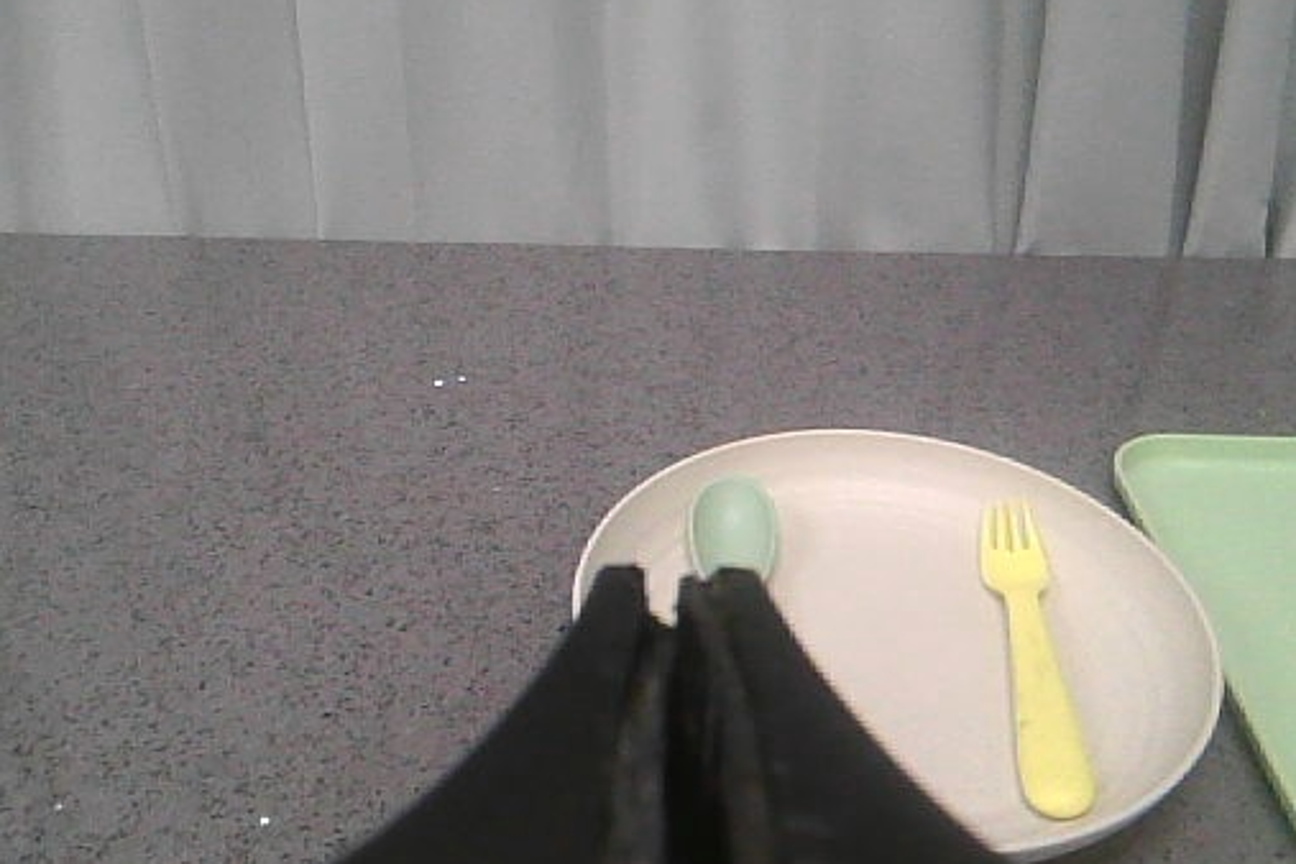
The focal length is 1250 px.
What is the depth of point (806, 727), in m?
0.09
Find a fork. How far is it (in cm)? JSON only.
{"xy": [1031, 671], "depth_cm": 44.1}
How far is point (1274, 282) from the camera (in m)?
0.78
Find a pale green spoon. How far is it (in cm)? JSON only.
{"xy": [737, 527], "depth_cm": 49.8}
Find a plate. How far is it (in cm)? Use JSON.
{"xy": [898, 660], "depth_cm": 46.2}
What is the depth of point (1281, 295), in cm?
75.6
